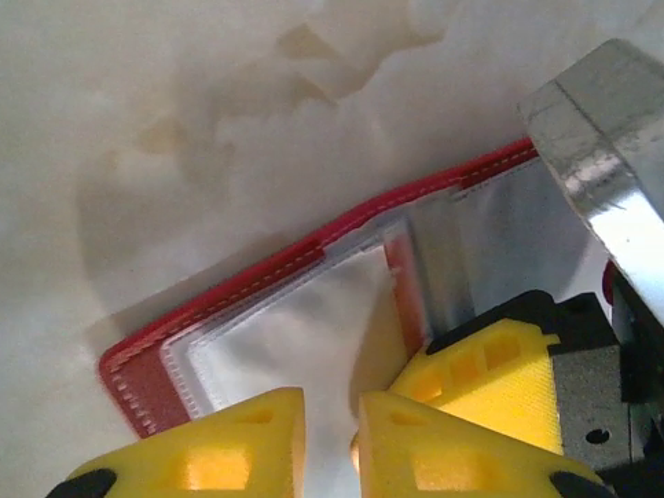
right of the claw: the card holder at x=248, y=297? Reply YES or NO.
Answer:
NO
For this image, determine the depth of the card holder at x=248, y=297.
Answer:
Roughly 13.1 centimeters
